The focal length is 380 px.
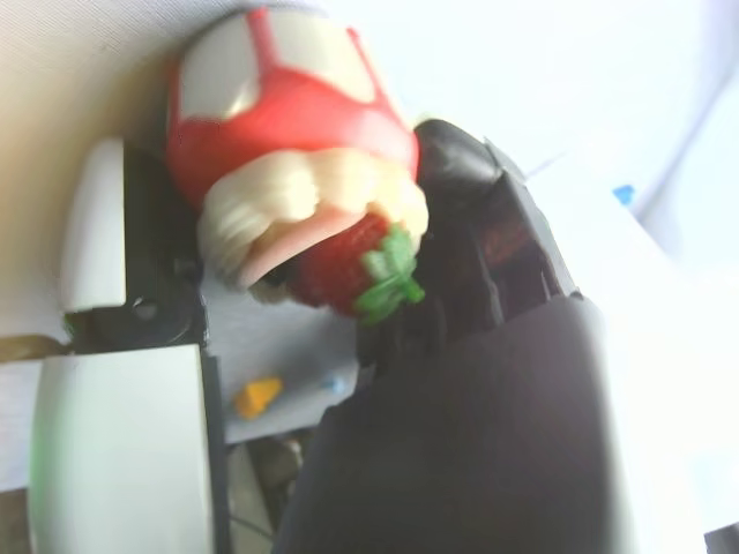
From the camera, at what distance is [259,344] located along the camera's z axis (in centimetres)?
26.7

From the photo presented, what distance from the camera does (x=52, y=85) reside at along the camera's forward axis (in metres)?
0.084

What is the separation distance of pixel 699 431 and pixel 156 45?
23.9 centimetres

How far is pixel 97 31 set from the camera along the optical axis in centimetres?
8.0

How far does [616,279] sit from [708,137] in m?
0.187

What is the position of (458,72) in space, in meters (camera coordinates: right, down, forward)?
(0.023, -0.081, 0.138)

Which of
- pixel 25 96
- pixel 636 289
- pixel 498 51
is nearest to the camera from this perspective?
pixel 25 96

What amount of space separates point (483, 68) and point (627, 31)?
0.076m

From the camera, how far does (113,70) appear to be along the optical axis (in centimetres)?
8.8

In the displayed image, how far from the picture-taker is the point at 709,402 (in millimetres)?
169

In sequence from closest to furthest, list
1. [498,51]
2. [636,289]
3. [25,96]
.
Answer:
[25,96], [498,51], [636,289]

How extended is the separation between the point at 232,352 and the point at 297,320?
48mm

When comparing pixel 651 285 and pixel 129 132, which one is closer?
pixel 129 132

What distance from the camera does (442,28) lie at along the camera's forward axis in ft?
0.392

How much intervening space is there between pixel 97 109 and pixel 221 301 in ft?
0.377

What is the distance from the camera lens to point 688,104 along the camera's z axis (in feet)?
0.798

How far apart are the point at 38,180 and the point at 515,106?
0.569 feet

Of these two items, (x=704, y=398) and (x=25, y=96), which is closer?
(x=25, y=96)

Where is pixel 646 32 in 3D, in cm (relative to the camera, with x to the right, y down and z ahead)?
(11.2, -11.7, 16.7)

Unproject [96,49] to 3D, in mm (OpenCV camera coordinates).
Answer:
(-67, -55, 82)

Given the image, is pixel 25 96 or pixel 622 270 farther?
pixel 622 270

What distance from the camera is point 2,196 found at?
0.100m

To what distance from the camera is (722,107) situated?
9.99 inches
